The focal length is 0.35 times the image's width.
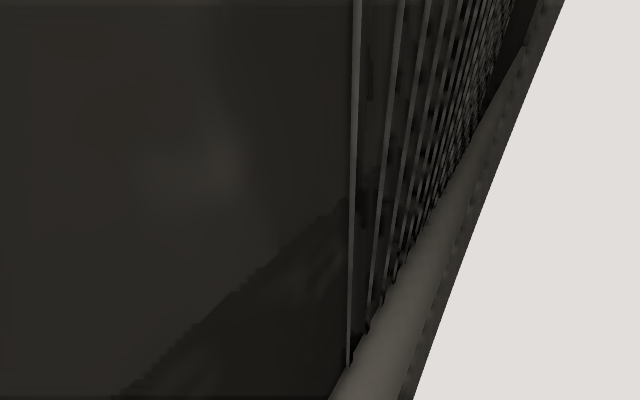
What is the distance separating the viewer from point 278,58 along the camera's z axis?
97 mm

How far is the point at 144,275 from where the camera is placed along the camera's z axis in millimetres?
80

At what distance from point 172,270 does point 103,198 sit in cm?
3.5

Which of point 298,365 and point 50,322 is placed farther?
point 298,365

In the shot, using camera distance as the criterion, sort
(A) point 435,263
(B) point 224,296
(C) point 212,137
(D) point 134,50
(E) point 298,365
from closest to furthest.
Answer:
1. (D) point 134,50
2. (C) point 212,137
3. (B) point 224,296
4. (E) point 298,365
5. (A) point 435,263

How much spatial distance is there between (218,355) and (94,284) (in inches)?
3.04

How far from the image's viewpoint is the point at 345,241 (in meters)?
0.22

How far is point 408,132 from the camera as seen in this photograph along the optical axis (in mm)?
262

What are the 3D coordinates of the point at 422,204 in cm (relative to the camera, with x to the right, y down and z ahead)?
(21.1, 0.9, 49.9)

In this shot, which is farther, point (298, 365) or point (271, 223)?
point (298, 365)

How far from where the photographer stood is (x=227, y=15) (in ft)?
0.25

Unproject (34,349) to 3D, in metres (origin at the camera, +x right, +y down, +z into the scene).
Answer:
(-0.073, 0.038, 0.062)

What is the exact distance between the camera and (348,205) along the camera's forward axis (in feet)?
0.65

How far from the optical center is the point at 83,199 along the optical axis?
6.1 cm

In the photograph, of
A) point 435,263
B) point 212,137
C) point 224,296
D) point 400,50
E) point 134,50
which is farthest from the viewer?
point 435,263

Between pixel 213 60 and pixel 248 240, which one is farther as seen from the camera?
pixel 248 240

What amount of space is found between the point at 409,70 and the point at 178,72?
8.14 inches

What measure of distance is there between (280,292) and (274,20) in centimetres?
14.0

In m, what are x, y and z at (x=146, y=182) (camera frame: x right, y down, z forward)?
(-0.051, -0.005, 0.072)

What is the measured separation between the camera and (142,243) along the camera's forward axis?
2.99 inches

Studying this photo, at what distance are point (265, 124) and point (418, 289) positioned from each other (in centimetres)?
48.6

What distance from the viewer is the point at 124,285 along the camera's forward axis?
7.5 cm

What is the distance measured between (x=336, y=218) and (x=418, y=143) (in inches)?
7.87
